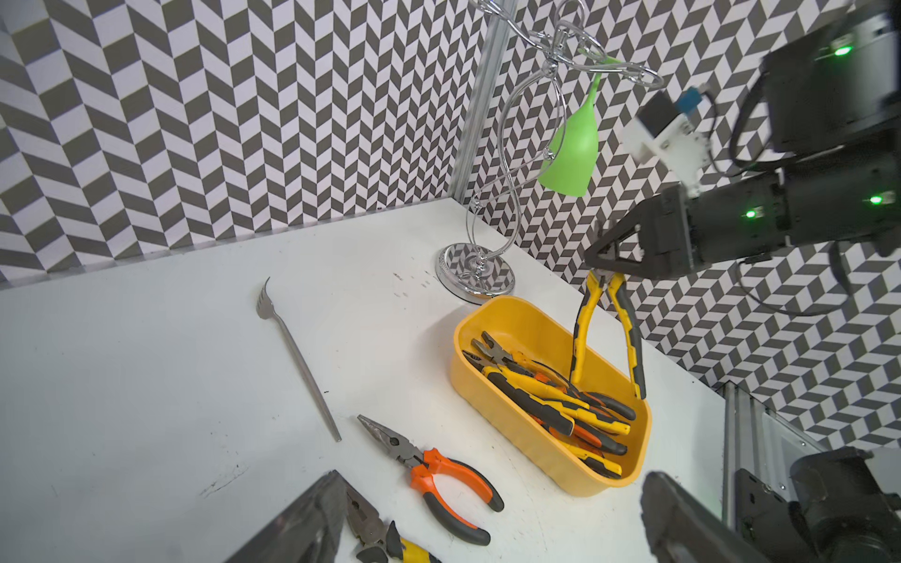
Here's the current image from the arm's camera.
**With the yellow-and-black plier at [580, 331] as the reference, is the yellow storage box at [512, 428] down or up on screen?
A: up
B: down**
B

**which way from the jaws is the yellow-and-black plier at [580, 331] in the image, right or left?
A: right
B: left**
A

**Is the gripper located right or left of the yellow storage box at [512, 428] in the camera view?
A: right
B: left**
B

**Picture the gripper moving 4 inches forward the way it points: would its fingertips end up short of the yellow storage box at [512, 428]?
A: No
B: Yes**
B

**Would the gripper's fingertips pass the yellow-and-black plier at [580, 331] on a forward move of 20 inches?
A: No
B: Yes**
B

